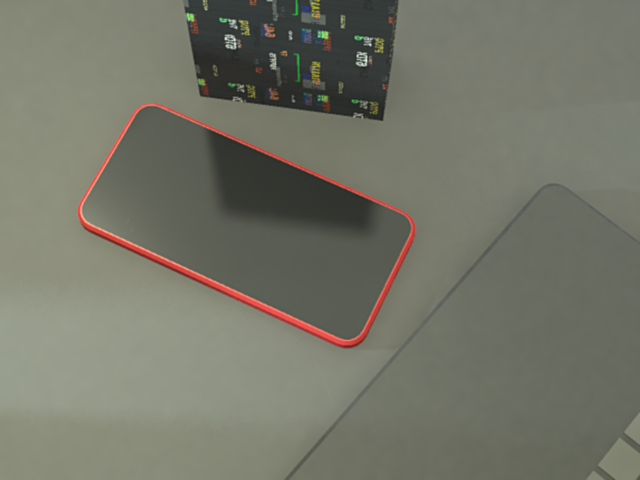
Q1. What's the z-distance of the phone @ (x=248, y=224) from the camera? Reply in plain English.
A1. 624 millimeters or so.

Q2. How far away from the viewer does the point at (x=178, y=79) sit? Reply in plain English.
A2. Estimated at 661 millimeters.

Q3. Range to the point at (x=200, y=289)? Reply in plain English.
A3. The point at (x=200, y=289) sits about 621 millimeters away.

